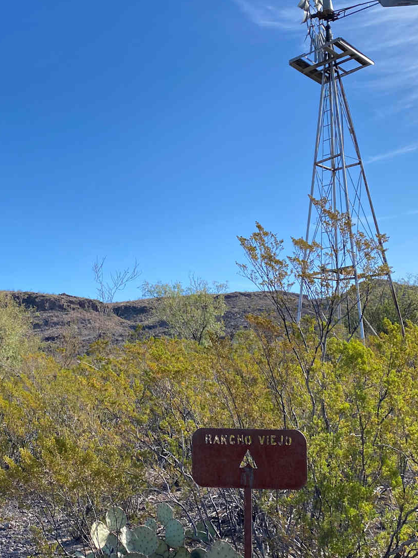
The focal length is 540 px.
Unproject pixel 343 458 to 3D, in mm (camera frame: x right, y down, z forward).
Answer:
(849, 1141, 3527)

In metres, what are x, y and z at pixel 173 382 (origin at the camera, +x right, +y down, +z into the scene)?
(-0.32, 0.91, 4.76)

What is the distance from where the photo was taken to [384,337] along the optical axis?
440cm

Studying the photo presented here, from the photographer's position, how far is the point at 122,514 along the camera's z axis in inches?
166

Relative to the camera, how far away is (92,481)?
3873 millimetres

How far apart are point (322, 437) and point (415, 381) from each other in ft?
2.77

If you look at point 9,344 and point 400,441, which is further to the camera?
point 9,344

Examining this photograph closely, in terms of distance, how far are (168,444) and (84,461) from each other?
1.35m

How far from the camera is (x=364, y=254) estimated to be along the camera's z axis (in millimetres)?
4698

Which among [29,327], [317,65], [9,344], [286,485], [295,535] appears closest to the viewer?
[286,485]

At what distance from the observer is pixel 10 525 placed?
5.98 m

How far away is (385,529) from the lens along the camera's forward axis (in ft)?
11.7

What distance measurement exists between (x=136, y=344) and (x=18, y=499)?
10.6 feet

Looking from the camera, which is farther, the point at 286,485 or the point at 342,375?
the point at 342,375

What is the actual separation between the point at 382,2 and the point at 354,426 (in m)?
7.68

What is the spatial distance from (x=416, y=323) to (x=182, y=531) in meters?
13.0

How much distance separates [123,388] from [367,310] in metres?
14.0

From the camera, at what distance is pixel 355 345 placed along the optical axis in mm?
3715

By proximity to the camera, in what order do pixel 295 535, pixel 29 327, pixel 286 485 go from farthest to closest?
pixel 29 327, pixel 295 535, pixel 286 485

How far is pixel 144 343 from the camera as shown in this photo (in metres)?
7.09

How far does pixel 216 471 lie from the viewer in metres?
2.85

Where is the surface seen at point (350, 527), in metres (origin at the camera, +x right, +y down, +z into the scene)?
(0.81, 1.43, 3.21)
